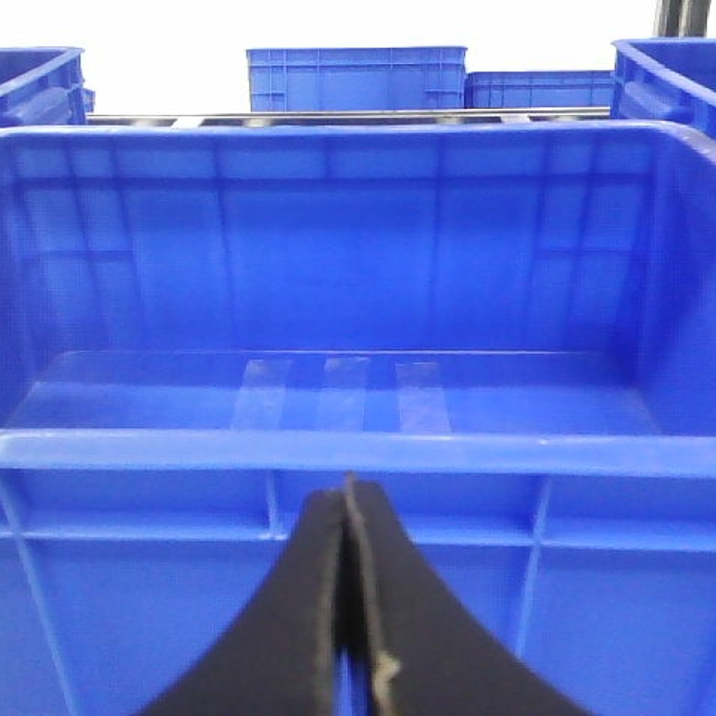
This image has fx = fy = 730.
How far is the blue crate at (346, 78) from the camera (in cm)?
144.3
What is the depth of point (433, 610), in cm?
7.8
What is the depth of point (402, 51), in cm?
143.5
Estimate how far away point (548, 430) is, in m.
0.447
